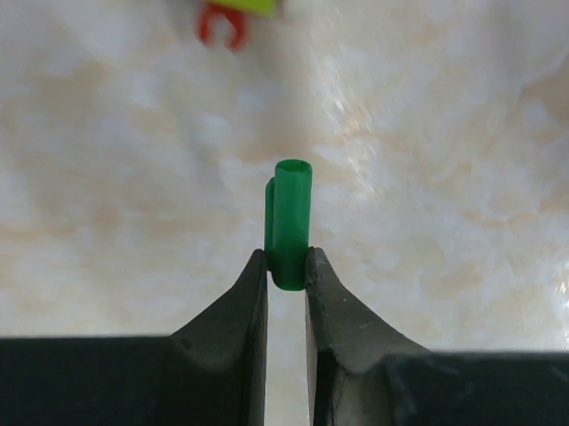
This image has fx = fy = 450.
**Question:** Tell me how far it is between point [405, 168] and the green cap at [290, 222]. Use mm.
**Answer:** 82

**Question:** Okay, the green cap at [290, 222] versus point [273, 67]: which one's closer to the camera?
**Answer:** green cap at [290, 222]

**Question:** Which is closer to the camera if you compare point [281, 188] and point [202, 250]?
**Answer:** point [281, 188]

**Question:** how far point [202, 250] from point [532, 237]
Use mm.
**Answer:** 156

**Question:** Depth estimate for point [35, 182], please. Use mm.
**Answer:** 195

**Question:** Say whether point [405, 168] is located less than 400 millimetres from the camera that shot this.
**Answer:** Yes.

**Question:** How far apart, point to point, are point [281, 188] and point [198, 224] in mm?
**Answer:** 82

